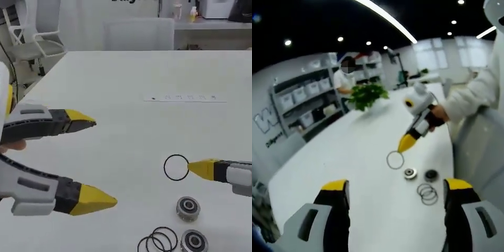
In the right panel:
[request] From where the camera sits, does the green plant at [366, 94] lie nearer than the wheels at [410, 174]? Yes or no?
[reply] No.
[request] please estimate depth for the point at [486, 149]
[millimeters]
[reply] Approximately 173 millimeters.
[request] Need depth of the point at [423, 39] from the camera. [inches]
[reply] Approximately 144.6 inches.
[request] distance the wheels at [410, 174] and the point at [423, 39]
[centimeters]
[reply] Approximately 567.1 centimeters.
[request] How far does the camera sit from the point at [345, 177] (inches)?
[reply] Approximately 15.9 inches.
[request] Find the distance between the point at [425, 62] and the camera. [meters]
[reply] Approximately 4.139 meters.
